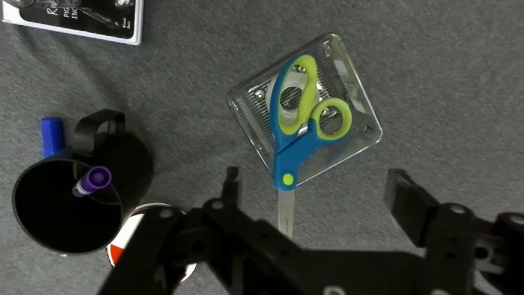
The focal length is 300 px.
### Width across the black mug at pixel (73, 223), please.
Options: 12 cm | 19 cm | 8 cm | 28 cm
8 cm

### Camera distance of the scissors at pixel (295, 146)?
Options: 36 cm | 25 cm
25 cm

